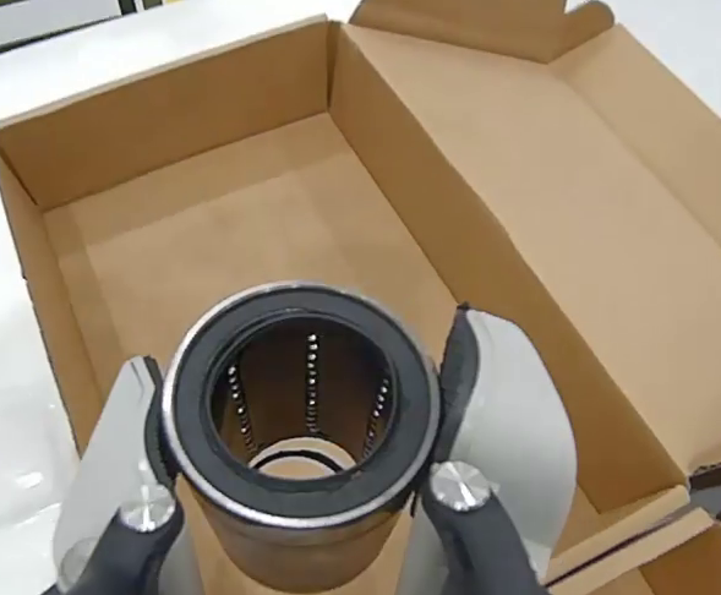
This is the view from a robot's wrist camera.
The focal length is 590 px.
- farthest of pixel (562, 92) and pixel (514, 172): pixel (562, 92)
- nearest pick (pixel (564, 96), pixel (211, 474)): pixel (211, 474)
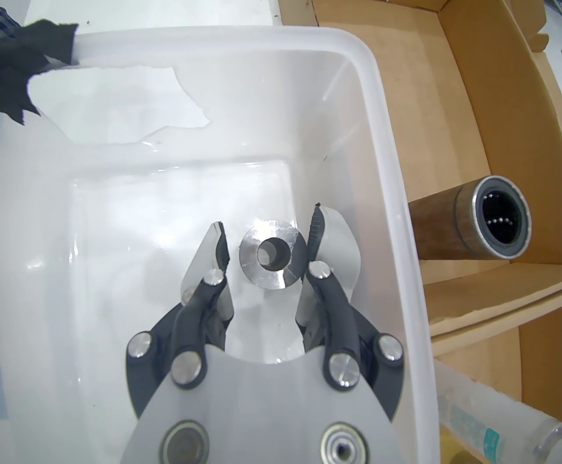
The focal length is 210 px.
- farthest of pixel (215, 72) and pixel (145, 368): pixel (215, 72)
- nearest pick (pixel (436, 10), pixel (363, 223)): pixel (363, 223)
